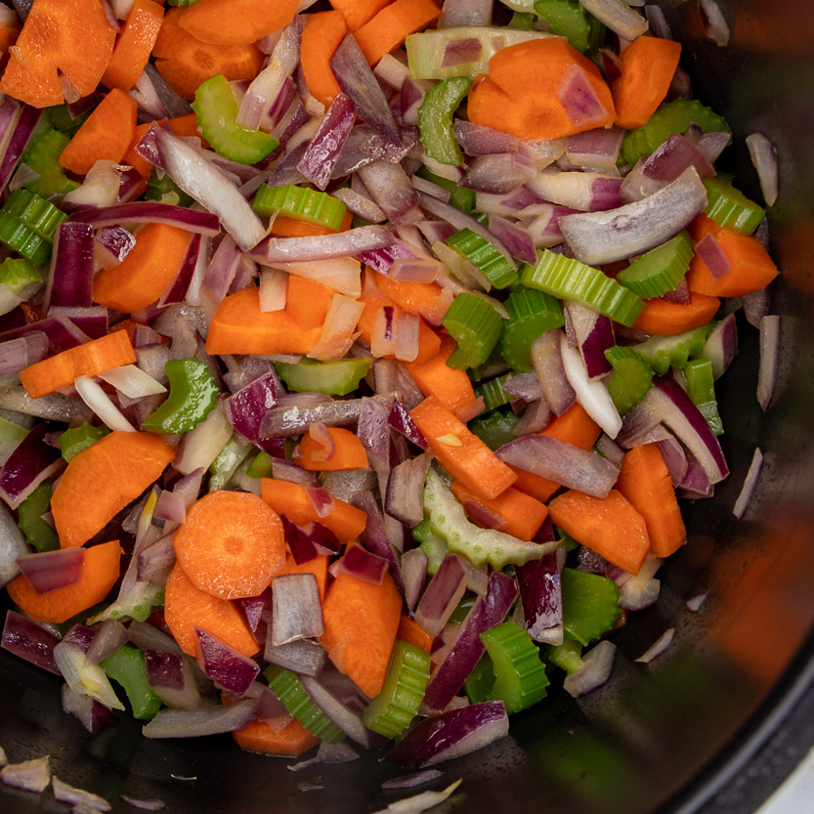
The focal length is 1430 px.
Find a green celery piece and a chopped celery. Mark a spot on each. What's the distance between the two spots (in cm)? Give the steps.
Green celery piece: at (472, 534), depth ≈ 26.1 cm
Chopped celery: at (582, 286), depth ≈ 25.9 cm
Difference in the image plane ≈ 4.9 cm
Depth difference = 26.1 − 25.9 = 0.2 cm
Total distance = √(difference in the image plane² + depth difference²) = √(4.9² + 0.2²) = 4.9 cm
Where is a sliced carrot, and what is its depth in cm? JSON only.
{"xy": [59, 40], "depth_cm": 26.4}
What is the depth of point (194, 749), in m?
0.27
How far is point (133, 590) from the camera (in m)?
0.26
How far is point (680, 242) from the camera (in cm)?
25.7
